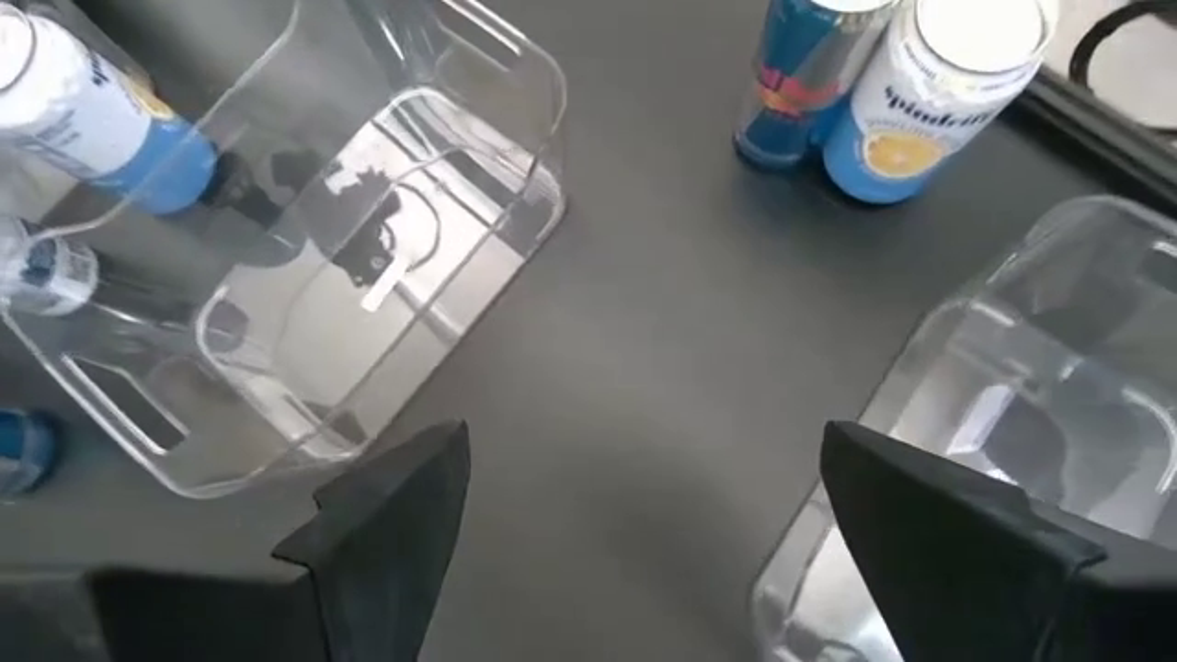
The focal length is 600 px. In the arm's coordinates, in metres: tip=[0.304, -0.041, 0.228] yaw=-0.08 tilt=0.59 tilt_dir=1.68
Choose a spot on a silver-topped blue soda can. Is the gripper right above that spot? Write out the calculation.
Silver-topped blue soda can: at (83, 116)
Spot straight below the gripper: (661, 457)
Error right in the image ≈ -0.296 m
Error up in the image ≈ 0.172 m
Image right, in the arm's axes = (cos(yaw), sin(yaw)) = (cos(-0.08), sin(-0.08)) = (0.997, -0.080)
Image up, in the arm's axes = (-sin(yaw), cos(yaw)) = (0.080, 0.997)
Move = error right · image right + error up · image up = -0.296 · (0.997, -0.080) + 0.172 · (0.080, 0.997) = (-0.281, 0.195) m
Goal = tip + move = (0.304, -0.041) + (-0.281, 0.195) = (0.023, 0.154) m
Length of the move = √((-0.281)² + 0.195²) = 0.342 m
Lined up (within 0.02 m)? 0.342 ≥ 0.02, so no
